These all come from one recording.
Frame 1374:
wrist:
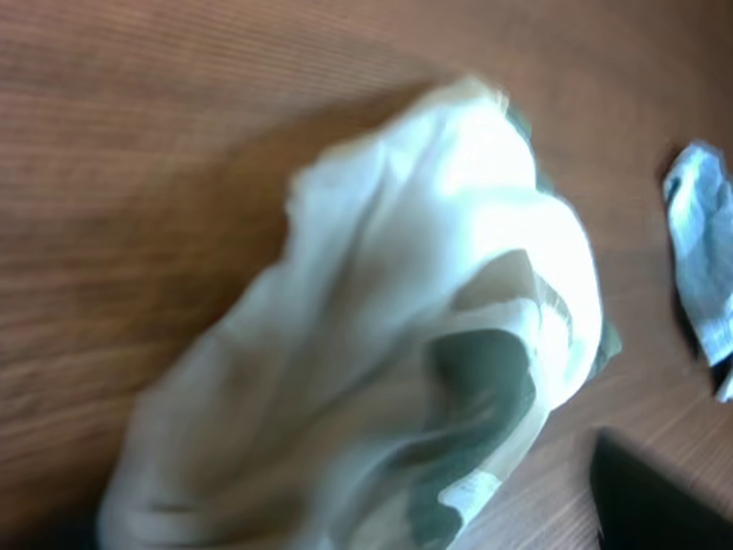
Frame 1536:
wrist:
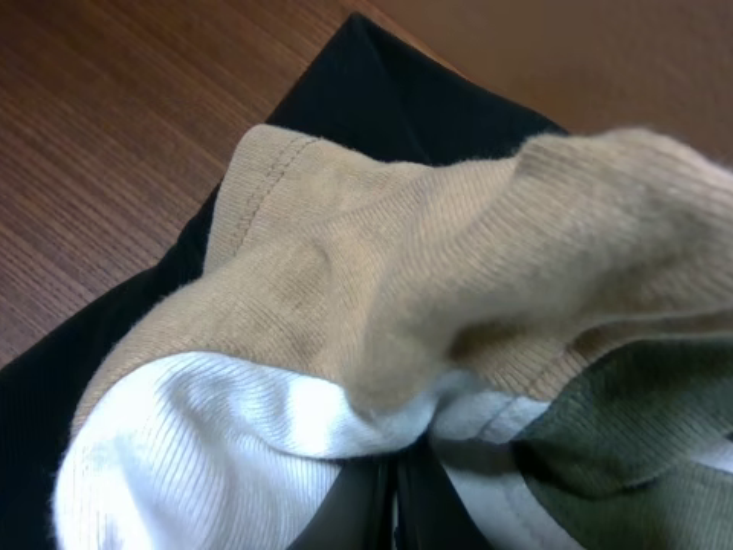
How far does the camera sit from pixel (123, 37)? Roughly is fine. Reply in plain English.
The camera sees pixel (123, 37) at a depth of 236 millimeters.

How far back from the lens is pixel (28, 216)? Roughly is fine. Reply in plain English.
The camera's distance to pixel (28, 216) comes out to 198 millimeters.

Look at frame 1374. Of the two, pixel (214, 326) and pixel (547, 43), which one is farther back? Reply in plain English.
Of pixel (214, 326) and pixel (547, 43), the more remote from the camera is pixel (547, 43).

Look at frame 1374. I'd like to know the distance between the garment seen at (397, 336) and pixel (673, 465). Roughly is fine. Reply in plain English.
The real-world distance between the garment seen at (397, 336) and pixel (673, 465) is approximately 300 millimeters.

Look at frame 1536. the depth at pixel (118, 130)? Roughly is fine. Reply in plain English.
Looking through the camera, pixel (118, 130) is about 217 millimeters away.

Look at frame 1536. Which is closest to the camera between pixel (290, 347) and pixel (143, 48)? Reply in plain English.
Looking at pixel (290, 347) and pixel (143, 48), what sits nearer the lens is pixel (290, 347).

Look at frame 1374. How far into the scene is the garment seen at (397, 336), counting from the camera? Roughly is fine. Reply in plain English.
Relative to the camera, the garment seen at (397, 336) sits at a depth of 123 millimeters.

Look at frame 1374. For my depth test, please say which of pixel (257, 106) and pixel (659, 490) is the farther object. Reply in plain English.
Comparing pixel (257, 106) with pixel (659, 490), the object at greater depth is pixel (257, 106).

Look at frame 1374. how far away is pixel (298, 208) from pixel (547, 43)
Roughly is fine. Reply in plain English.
The distance of pixel (547, 43) from pixel (298, 208) is about 183 millimeters.

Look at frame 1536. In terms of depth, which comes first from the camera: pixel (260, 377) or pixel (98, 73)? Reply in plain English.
Of the two, pixel (260, 377) and pixel (98, 73), the one nearest the camera is pixel (260, 377).

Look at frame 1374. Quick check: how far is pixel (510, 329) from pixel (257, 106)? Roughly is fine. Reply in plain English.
In the real scene, pixel (510, 329) and pixel (257, 106) are separated by 91 millimeters, point to point.

